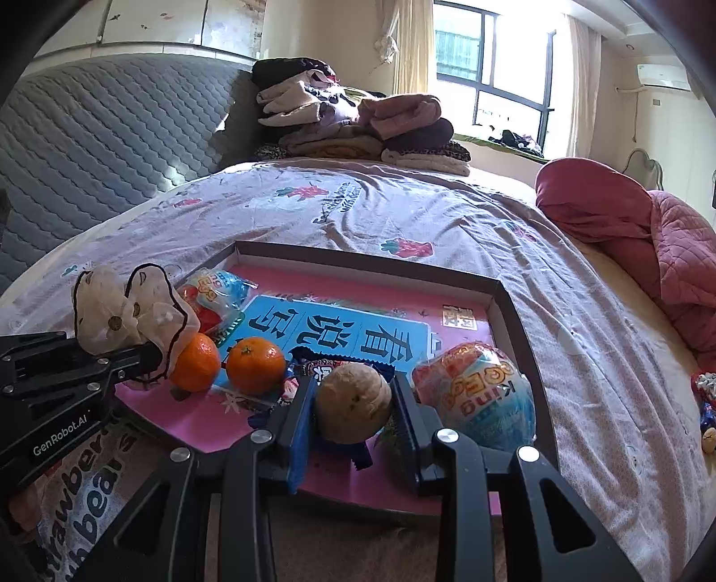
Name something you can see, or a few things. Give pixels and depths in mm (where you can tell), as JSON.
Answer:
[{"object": "sheer white drawstring pouch", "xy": [130, 309], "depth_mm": 122}, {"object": "red quilt", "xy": [649, 233]}, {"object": "brown walnut", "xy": [354, 403], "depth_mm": 100}, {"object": "shallow pink box tray", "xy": [367, 291], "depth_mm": 274}]

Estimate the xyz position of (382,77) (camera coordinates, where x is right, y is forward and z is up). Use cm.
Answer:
(25.5, 184.1, 218.4)

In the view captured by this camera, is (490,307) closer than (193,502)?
No

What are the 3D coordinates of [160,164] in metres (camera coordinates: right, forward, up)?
(-0.639, 0.632, 0.490)

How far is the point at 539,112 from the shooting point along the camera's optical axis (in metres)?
2.071

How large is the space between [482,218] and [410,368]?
0.433 meters

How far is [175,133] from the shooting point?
64.9 centimetres

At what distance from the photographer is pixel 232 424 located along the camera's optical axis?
0.149 metres

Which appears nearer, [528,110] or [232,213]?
[232,213]

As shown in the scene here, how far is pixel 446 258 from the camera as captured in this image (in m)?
0.352

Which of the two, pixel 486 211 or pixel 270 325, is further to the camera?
pixel 486 211

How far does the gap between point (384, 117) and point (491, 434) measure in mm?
1221

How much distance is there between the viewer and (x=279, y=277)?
289 mm

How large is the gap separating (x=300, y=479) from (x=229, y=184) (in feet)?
2.394

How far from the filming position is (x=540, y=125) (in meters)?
2.173

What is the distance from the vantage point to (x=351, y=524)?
0.352 feet

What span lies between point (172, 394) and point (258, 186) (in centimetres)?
57.0

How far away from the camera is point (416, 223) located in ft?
1.447
